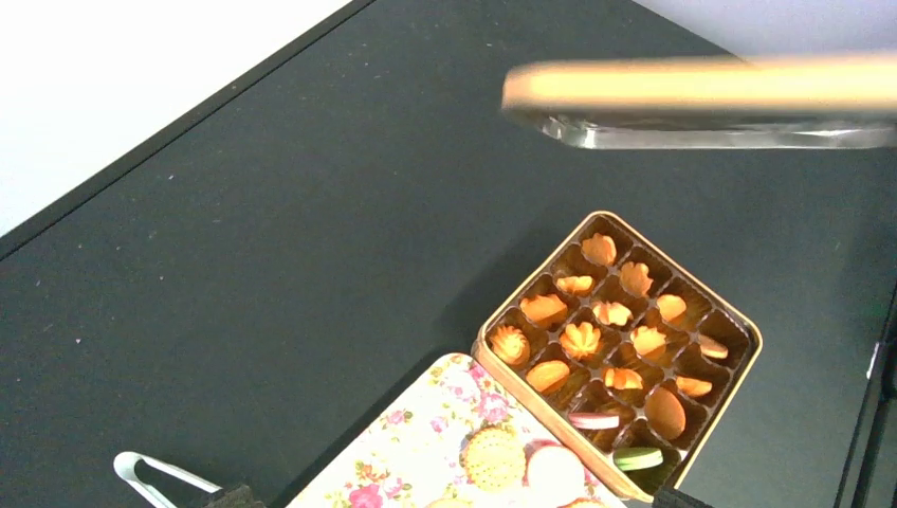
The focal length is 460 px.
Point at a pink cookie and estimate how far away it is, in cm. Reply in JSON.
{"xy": [555, 471], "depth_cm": 36.4}
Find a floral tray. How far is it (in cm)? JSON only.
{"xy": [397, 468], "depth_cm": 35.9}
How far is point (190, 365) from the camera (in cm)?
38.1
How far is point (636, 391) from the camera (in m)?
0.371
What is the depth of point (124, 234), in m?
0.427
